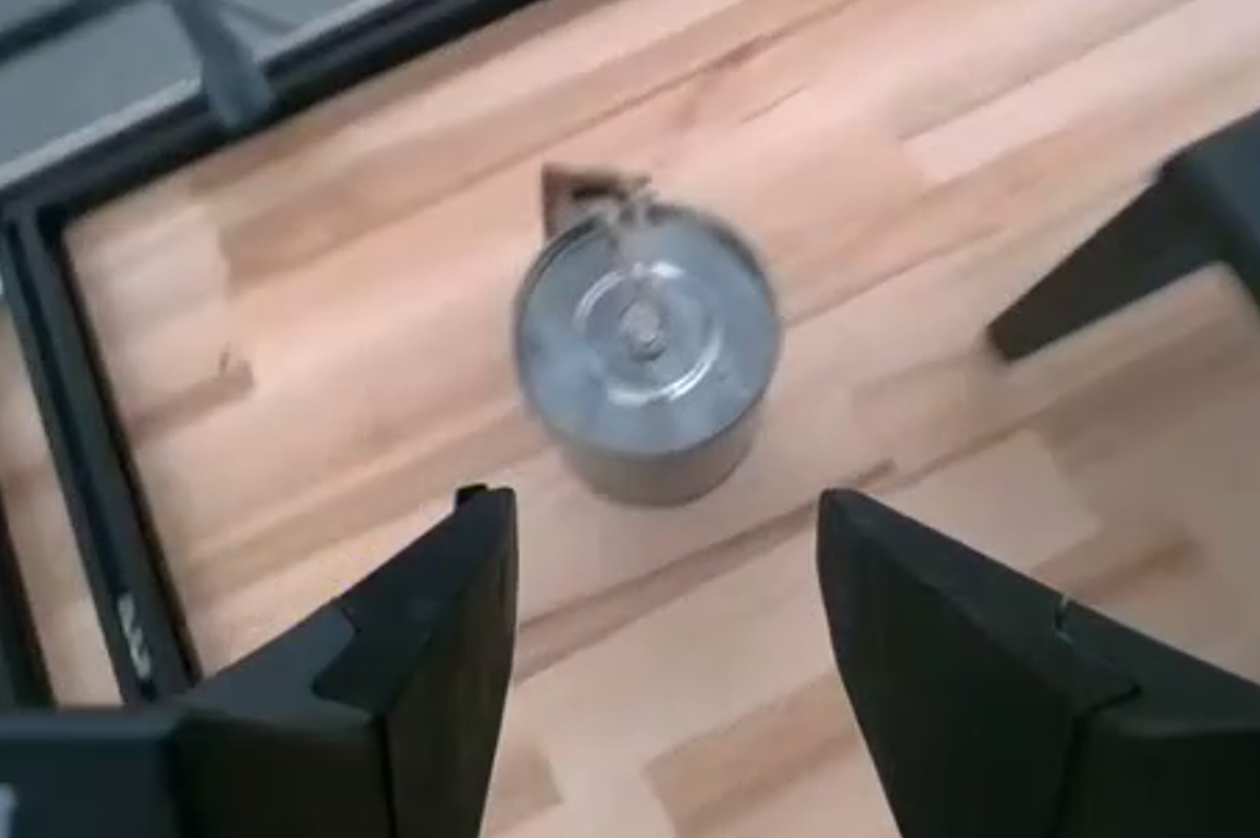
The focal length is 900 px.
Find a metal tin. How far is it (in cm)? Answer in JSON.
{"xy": [645, 314], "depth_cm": 25.5}
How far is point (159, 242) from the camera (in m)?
0.380
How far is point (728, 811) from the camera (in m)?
0.297
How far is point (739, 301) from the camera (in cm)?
25.1
